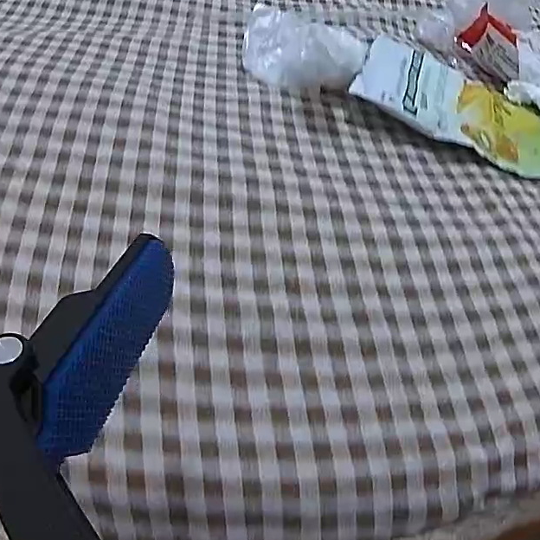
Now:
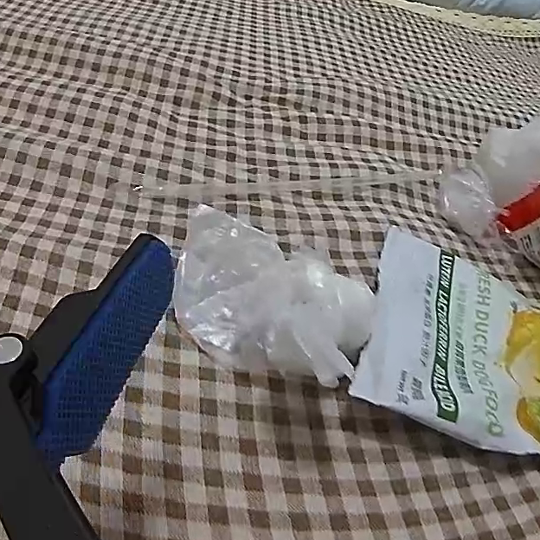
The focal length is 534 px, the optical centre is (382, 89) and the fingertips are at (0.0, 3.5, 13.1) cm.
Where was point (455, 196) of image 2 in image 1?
[426, 22]
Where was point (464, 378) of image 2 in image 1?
[424, 104]
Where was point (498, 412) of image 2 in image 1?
[446, 120]
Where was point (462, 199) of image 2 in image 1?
[430, 23]
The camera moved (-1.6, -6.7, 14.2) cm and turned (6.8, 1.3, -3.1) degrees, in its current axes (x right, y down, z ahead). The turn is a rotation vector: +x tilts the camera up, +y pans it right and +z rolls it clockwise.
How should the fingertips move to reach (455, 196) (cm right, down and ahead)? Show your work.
In image 1: (426, 22)
Lens distortion: small
Corrected for the turn = (426, 22) rotated by (-6.8, -1.3, 3.1) degrees = (415, 88)
Disparity in y = 88 - 196 = -108 px
Pixels from centre = 88 - 89 = -1 px
Depth = (focal length × move down - pixels from centre × move ahead) / disparity = (534 × (-6.7) - (-1) × 14.2) / (-108) = (-3577.8 - (-14.2)) / (-108) = -3563.6 / (-108) = 33.0 cm
Right of the camera ≈ 4.7 cm
Down from the camera ≈ 6.8 cm
From the fingertips = (right, down, depth) - fingertips = (4.7, 6.8, 33.0) - (0.0, 3.5, 13.1) = (4.7, 3.3, 19.9) cm
Would closing now pinch that exact spot? no
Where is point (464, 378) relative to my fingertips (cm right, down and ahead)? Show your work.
In image 1: (424, 104)
Lens distortion: too large to triangulate
Depth by eye ≈ 19.6 cm
Right of the camera ≈ 3.4 cm
Down from the camera ≈ 11.9 cm
From the fingertips = (right, down, depth) - fingertips = (3.4, 11.9, 19.6) - (0.0, 3.5, 13.1) = (3.4, 8.4, 6.5) cm
Would closing now pinch that exact spot? no
